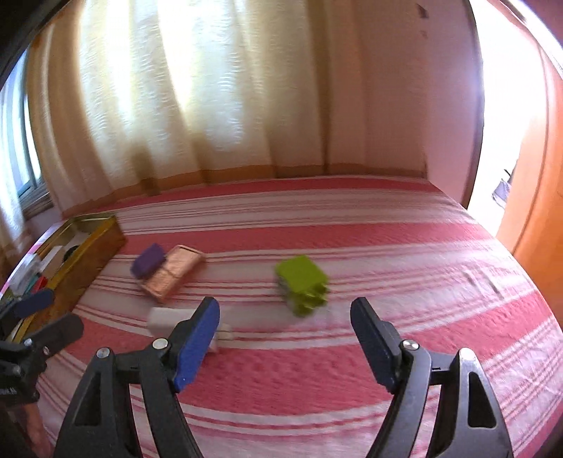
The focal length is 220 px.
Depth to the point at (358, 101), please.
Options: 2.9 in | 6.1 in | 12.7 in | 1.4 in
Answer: 12.7 in
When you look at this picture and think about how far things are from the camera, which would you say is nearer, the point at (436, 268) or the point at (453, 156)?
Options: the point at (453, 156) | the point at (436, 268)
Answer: the point at (436, 268)
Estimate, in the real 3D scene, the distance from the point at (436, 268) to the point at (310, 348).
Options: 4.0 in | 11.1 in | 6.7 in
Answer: 6.7 in
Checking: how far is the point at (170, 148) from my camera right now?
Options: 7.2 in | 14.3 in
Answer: 14.3 in
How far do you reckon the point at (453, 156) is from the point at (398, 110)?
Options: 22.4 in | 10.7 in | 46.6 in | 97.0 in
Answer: 10.7 in
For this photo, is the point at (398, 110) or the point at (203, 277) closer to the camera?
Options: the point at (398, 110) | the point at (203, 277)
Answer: the point at (203, 277)
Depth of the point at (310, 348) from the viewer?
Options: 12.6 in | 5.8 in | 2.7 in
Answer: 5.8 in
